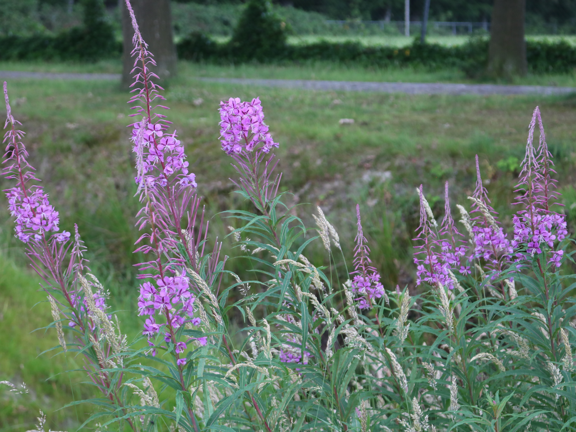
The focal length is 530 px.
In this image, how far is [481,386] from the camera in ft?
5.96

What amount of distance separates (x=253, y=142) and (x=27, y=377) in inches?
115

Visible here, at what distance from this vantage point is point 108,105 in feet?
30.6

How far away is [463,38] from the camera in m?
25.0

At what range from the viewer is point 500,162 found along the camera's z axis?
16.1 ft

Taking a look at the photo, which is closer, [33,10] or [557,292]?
[557,292]

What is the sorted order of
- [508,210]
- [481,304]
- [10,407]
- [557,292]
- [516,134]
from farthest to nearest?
[516,134] > [508,210] > [10,407] > [481,304] > [557,292]

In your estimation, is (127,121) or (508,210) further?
(127,121)

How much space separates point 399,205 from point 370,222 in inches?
14.1

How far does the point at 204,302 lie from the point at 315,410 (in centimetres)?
58

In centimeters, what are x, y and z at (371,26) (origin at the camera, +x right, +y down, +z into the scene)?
(452, -1030, 2859)

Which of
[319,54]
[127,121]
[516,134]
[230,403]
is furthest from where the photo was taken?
[319,54]

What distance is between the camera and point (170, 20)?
35.8 feet

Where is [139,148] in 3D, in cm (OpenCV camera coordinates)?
(-36, -16, 128)

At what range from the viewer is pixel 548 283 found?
1834 millimetres

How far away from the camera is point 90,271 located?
1841 mm

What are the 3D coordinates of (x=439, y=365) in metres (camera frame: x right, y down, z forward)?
(0.62, 0.61, 2.16)

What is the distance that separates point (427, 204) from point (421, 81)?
1016 cm

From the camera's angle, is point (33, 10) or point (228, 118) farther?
point (33, 10)

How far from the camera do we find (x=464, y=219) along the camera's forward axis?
2098 millimetres

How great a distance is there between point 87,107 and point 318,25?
2126cm

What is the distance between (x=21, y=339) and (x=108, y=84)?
8.66 meters

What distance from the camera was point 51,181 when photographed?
7118 mm
